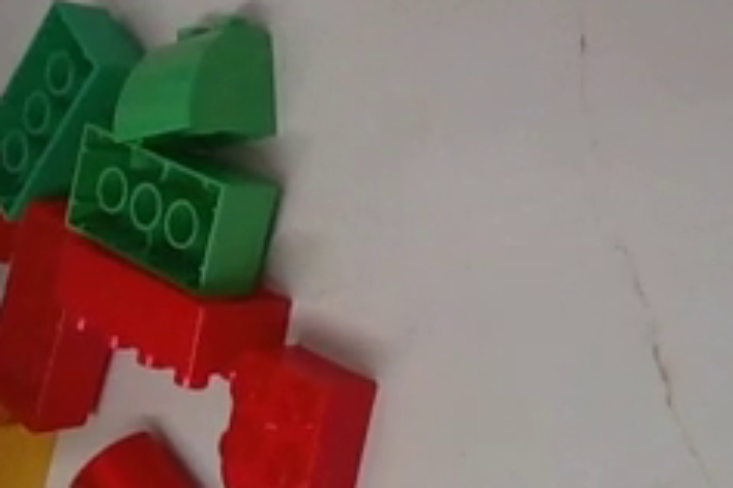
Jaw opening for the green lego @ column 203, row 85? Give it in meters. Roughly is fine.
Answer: 0.04 m
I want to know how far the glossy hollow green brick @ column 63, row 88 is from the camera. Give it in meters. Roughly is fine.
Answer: 0.36 m
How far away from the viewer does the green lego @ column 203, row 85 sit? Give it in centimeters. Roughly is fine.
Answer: 32 cm
